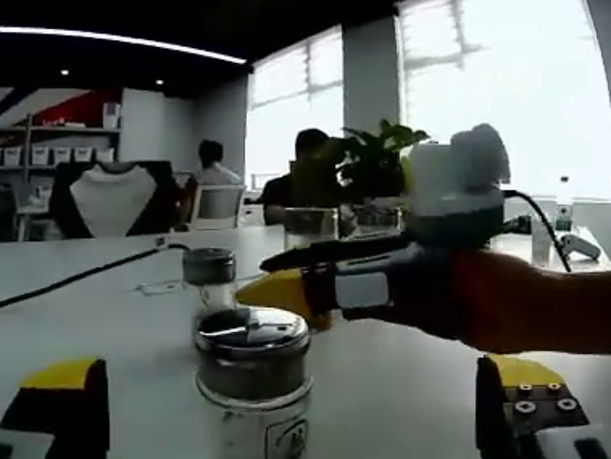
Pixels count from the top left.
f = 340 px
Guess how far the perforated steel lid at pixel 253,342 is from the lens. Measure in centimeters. Around 11.3 cm.
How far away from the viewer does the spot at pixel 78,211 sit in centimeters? Looks like 94.5 cm.
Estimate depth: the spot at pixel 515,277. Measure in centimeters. I'd estimate 17.3 cm.
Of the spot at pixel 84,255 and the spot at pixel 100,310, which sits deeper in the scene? The spot at pixel 84,255, it's more distant.
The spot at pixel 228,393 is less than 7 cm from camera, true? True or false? false
